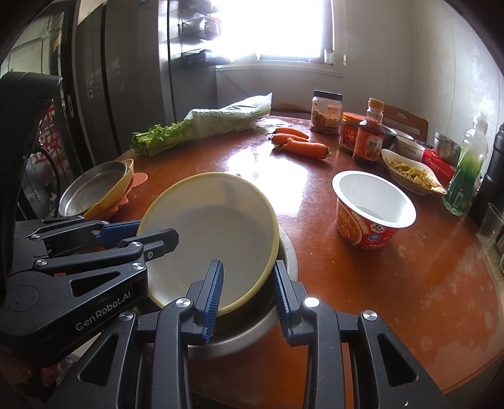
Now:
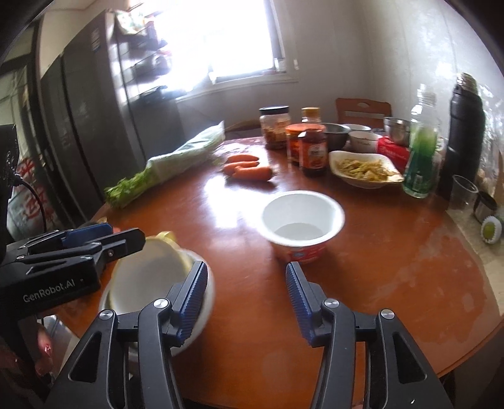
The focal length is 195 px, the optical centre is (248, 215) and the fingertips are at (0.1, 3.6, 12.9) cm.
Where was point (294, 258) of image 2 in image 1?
[368, 241]
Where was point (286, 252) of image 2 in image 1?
[363, 231]
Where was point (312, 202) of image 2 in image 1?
[383, 188]
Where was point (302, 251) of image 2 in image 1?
[380, 233]
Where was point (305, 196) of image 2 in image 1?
[376, 180]
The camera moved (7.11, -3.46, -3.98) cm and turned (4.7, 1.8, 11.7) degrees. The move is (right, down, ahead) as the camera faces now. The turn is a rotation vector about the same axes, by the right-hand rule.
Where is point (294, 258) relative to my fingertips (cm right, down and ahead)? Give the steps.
In image 1: (368, 241)
Lens distortion: too large to triangulate
Depth ≈ 22.2 cm
Right of the camera ≈ 5.5 cm
Down from the camera ≈ 5.2 cm
From the fingertips = (right, down, depth) - fingertips = (5.5, 5.2, 22.2) - (0.1, 3.6, 12.9) = (5.4, 1.6, 9.3) cm
Between the fingers? no
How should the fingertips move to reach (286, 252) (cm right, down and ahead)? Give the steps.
In image 1: (363, 231)
Lens distortion: too large to triangulate
Depth ≈ 21.9 cm
Right of the camera = (x - centre x) * depth / focal length = (286 - 248) * 21.9 / 195 = 4.3 cm
Down from the camera = (y - centre y) * depth / focal length = (252 - 215) * 21.9 / 195 = 4.2 cm
From the fingertips = (right, down, depth) - fingertips = (4.3, 4.2, 21.9) - (0.1, 3.6, 12.9) = (4.2, 0.6, 9.0) cm
Between the fingers? no
